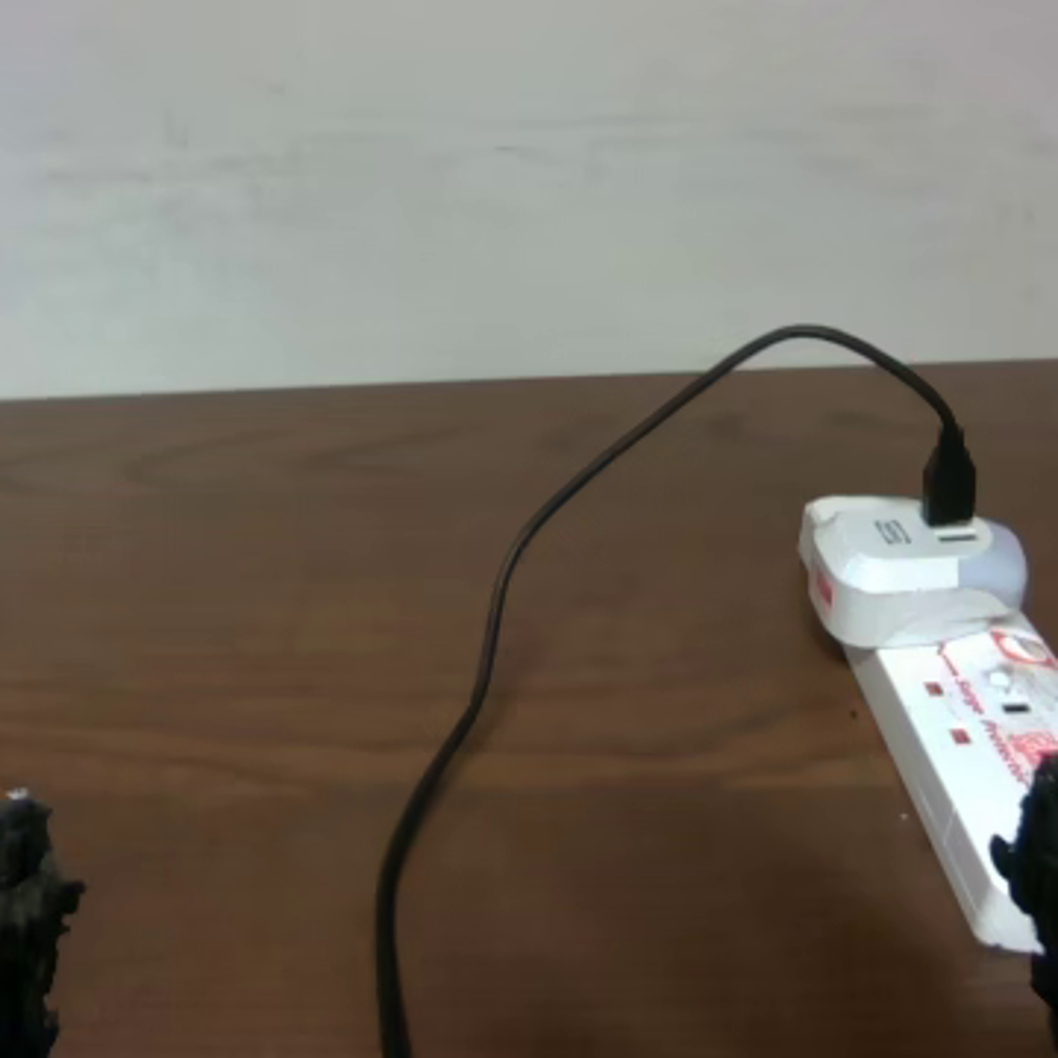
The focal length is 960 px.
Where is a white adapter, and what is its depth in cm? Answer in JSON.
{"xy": [918, 589], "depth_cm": 32.3}
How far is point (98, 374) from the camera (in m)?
0.632
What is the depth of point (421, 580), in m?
0.435
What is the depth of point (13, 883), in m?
0.087
